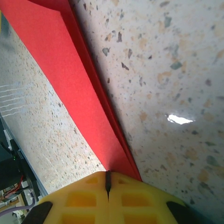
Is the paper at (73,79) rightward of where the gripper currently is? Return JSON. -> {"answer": false}
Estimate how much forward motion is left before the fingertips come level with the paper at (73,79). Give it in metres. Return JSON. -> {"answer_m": 0.024}
